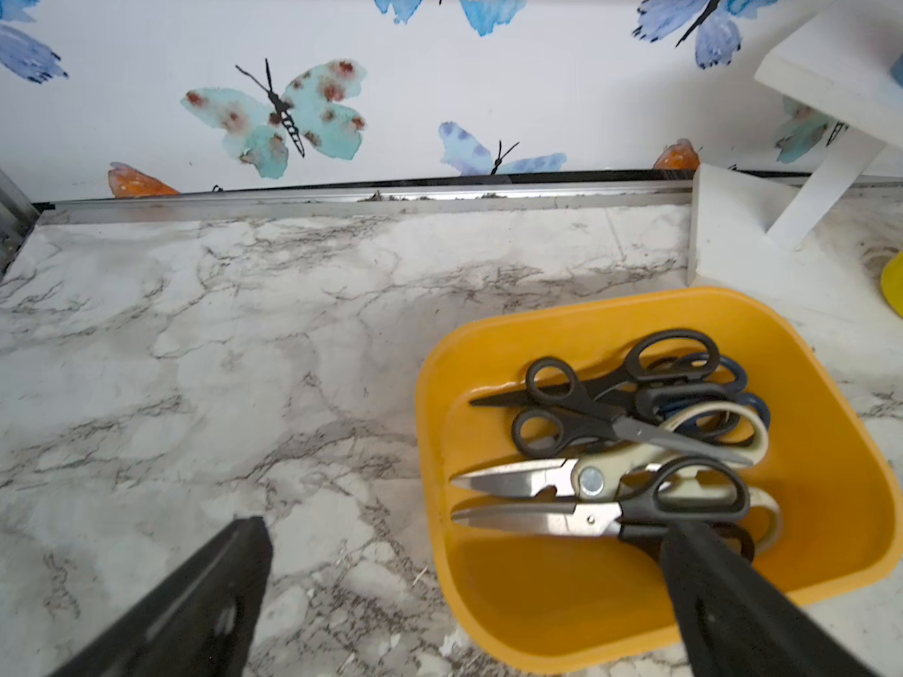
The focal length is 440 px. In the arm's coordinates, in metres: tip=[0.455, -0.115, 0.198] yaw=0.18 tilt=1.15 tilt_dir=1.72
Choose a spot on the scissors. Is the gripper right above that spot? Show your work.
Scissors: pixel (578, 417)
Spot straight below the gripper: (448, 607)
Gap right in the picture: about 0.084 m
Gap up in the picture: about 0.100 m
Picture right, in the arm's axes = (cos(yaw), sin(yaw)) = (cos(0.18), sin(0.18)) = (0.984, 0.179)
Picture up, in the arm's axes = (-sin(yaw), cos(yaw)) = (-0.179, 0.984)
Move = gap right * picture right + gap up * picture up = 0.084 * (0.984, 0.179) + 0.100 * (-0.179, 0.984) = (0.065, 0.113) m
Goal = tip + move = (0.455, -0.115) + (0.065, 0.113) = (0.520, -0.002) m
Distance to move = sqrt(0.065^2 + 0.113^2) = 0.130 m
Lined up (within 0.02 m)? 0.130 >= 0.02, so no
